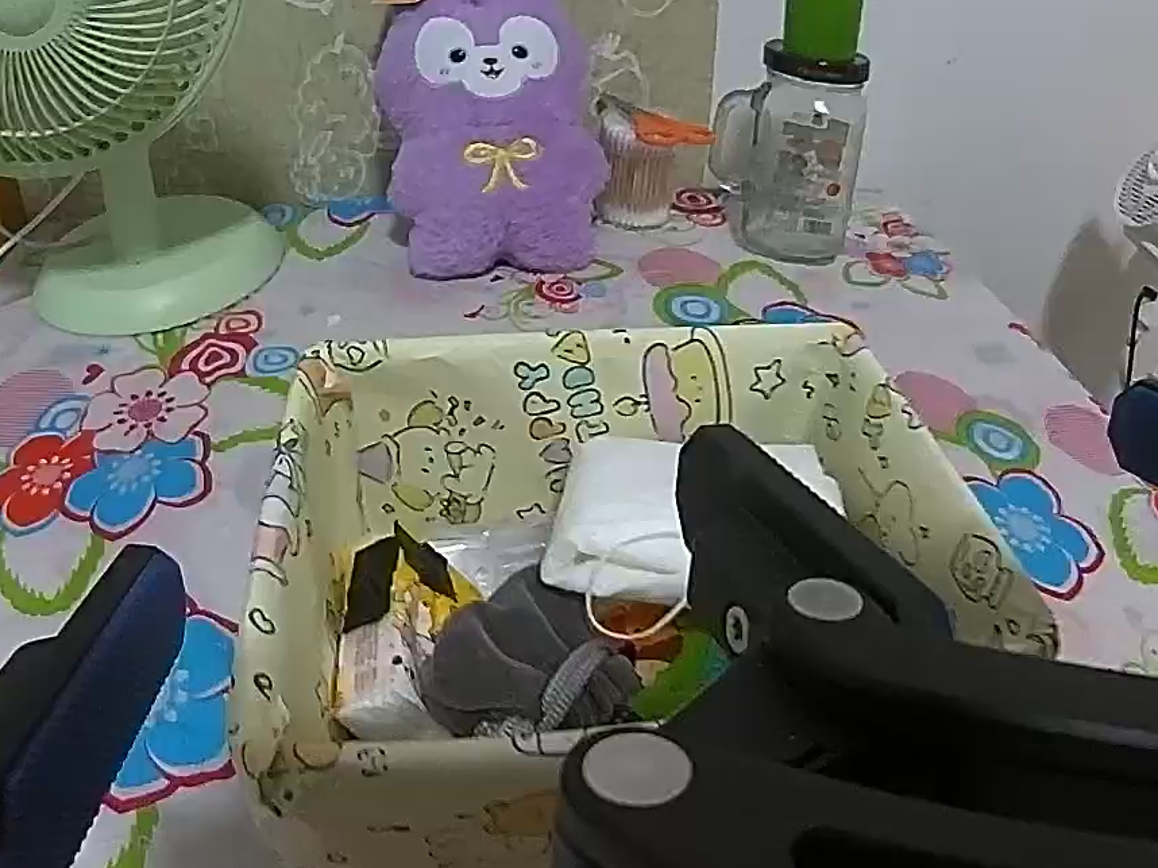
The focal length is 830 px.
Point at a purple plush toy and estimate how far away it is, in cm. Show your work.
Position in the image: (498, 172)
Opposite edges: (397, 128), (583, 104)
Size in the image = sqrt((583 - 397)^2 + (128 - 104)^2) = 188 px
Actual size: about 11.8 cm
Distance = focal length * actual size / size in the image = 830 * 11.8 / 188 = 52.1 cm
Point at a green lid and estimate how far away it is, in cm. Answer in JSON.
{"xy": [821, 26], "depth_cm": 46.3}
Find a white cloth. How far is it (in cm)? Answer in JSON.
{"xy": [618, 537], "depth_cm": 22.0}
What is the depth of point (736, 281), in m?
0.514
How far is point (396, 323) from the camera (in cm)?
47.2
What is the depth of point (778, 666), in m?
0.066
